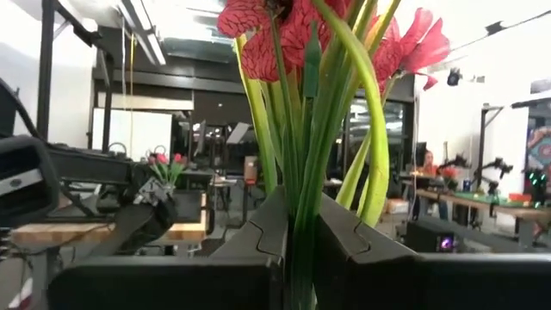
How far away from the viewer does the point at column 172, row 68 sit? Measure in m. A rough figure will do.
4.1 meters
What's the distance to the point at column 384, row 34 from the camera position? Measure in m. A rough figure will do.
0.1 meters
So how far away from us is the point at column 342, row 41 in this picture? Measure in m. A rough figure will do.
0.1 meters
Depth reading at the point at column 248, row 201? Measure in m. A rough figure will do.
4.2 meters
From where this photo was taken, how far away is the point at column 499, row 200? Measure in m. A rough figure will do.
2.7 meters
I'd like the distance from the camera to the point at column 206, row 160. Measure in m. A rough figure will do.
4.1 meters
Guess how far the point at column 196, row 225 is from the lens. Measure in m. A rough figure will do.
1.3 meters
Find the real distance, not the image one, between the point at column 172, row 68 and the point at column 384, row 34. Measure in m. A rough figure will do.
4.4 meters
